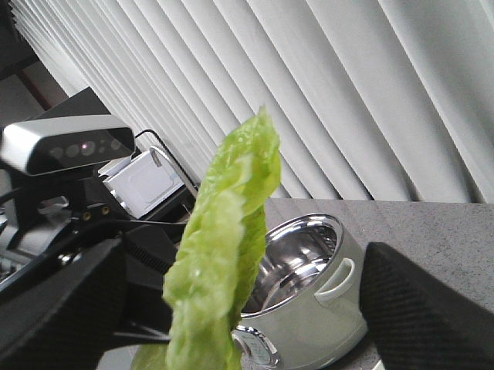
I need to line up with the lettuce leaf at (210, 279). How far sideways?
left: 11 millimeters
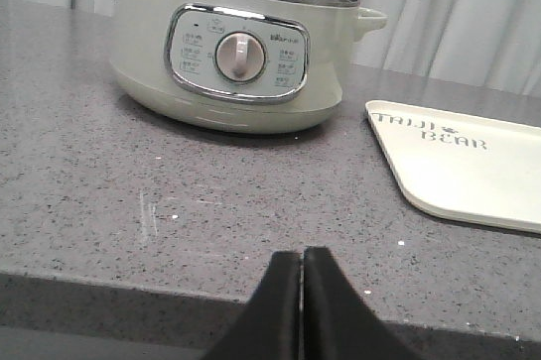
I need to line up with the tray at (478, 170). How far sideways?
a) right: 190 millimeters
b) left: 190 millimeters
a)
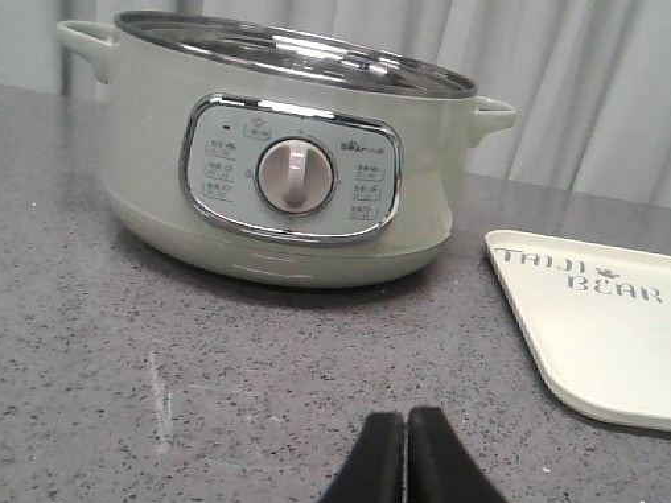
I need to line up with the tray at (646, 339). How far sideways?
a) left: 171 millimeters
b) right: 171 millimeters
b)
